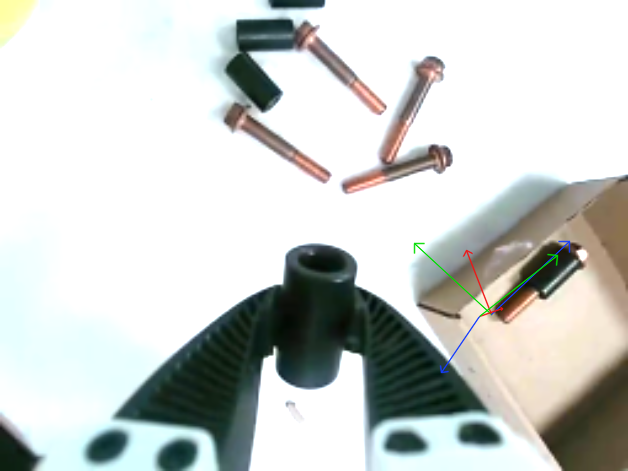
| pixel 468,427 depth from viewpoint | 3.1 in |
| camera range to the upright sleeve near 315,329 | 4.7 in |
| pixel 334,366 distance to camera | 5.0 in |
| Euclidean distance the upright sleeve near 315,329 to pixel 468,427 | 1.9 in |
